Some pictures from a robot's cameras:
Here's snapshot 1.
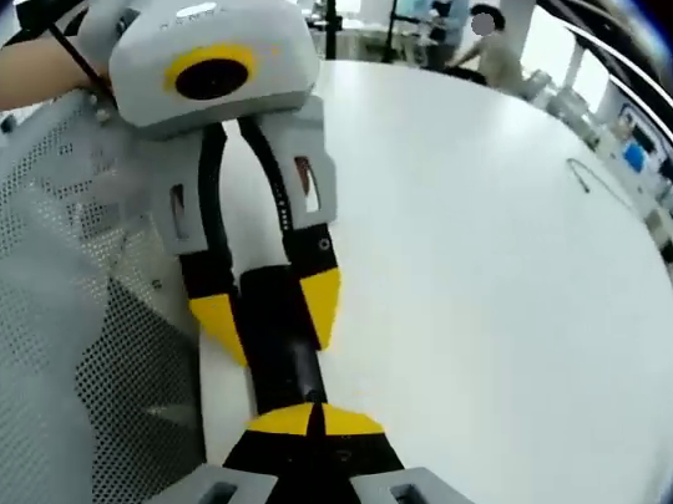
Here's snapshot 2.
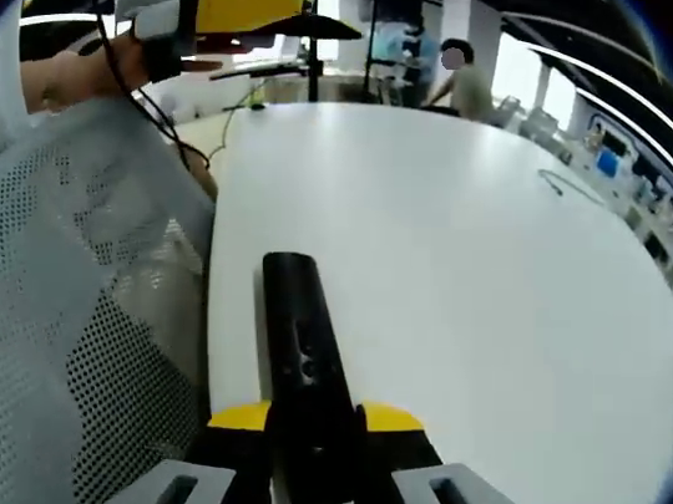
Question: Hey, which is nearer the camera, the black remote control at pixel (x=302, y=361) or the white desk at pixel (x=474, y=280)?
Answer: the black remote control

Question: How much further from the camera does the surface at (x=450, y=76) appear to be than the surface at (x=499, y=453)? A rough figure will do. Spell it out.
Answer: one hundred fifty-one centimetres

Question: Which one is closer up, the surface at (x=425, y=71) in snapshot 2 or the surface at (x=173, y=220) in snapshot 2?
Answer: the surface at (x=173, y=220) in snapshot 2

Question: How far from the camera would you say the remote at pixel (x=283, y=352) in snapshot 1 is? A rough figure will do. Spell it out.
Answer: thirteen centimetres

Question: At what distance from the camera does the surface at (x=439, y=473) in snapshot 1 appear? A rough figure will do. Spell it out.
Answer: eleven centimetres

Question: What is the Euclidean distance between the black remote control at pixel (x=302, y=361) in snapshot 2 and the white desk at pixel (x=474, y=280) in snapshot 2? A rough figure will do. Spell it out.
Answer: sixteen centimetres

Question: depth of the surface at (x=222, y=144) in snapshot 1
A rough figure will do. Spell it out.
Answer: twelve centimetres

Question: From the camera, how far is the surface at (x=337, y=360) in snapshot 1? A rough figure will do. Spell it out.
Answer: fifteen centimetres

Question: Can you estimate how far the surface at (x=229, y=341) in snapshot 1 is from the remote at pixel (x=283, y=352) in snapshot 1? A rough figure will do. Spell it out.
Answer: three centimetres

